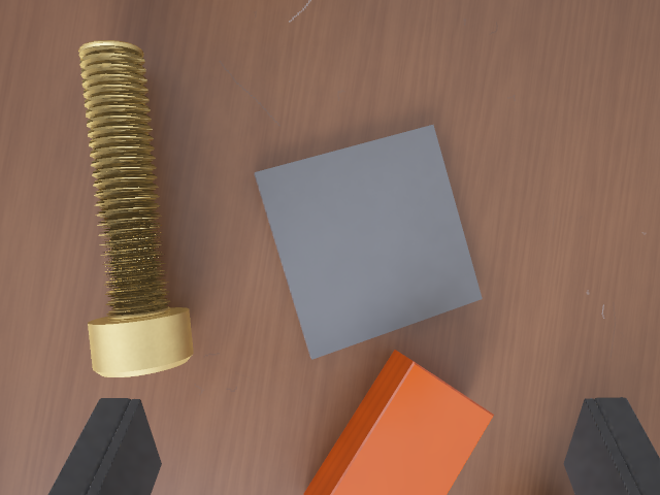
**Question:** Tell me the distance from the viewpoint to the block near (403, 436). Roughly is fine.
**Answer:** 15 cm.

**Question:** between the bolt near (127, 210) and the tile near (368, 238) which is further from camera
**Answer:** The tile.

**Question:** 20 cm: is the surface at (424, 403) farther than that from the camera?
**Answer:** No.

**Question:** Camera distance of the surface at (79, 309)? Roughly is fine.
**Answer:** 15 cm.

**Question:** Which object, the surface at (501, 96) or the surface at (157, 275), has more distance to the camera?
**Answer:** The surface at (501, 96).

**Question:** Any idea how far the tile near (368, 238) is from the block near (403, 436)? Roughly is fine.
**Answer:** 6 cm.

